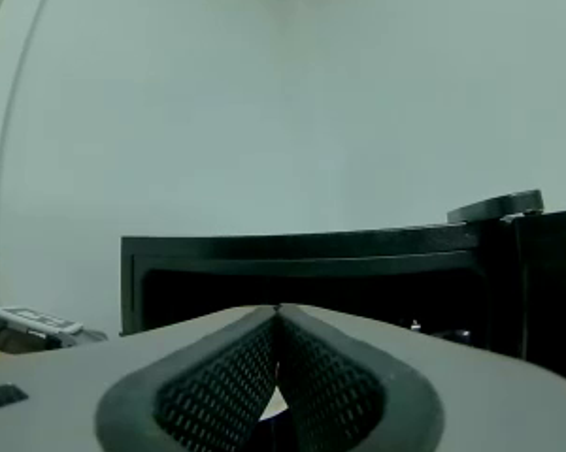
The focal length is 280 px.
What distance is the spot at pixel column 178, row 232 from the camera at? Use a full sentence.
The depth of the spot at pixel column 178, row 232 is 741 mm.
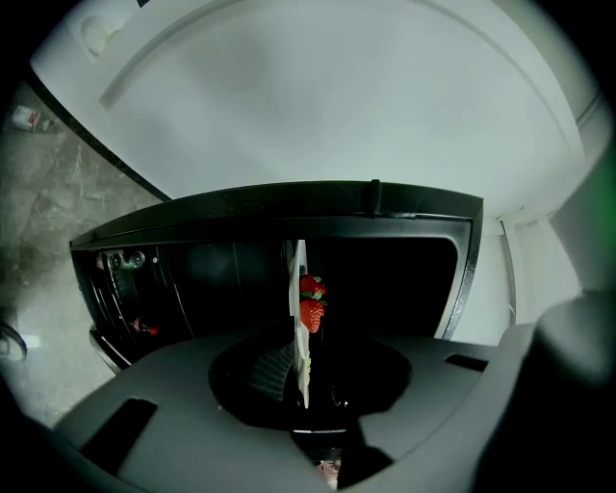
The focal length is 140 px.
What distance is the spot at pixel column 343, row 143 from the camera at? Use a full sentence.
The depth of the spot at pixel column 343, row 143 is 418 mm.
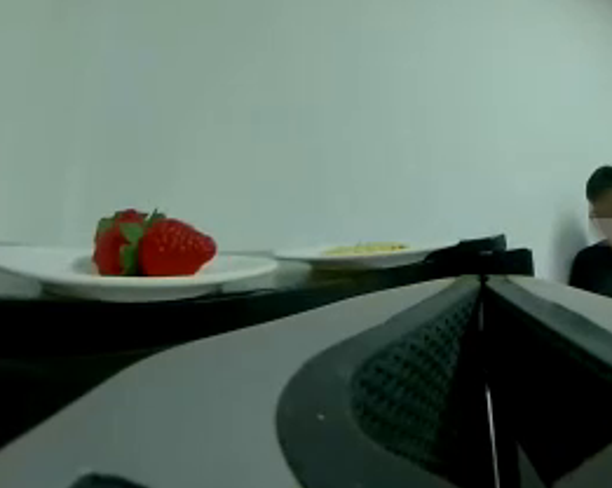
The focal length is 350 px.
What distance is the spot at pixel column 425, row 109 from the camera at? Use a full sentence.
The depth of the spot at pixel column 425, row 109 is 994 mm.
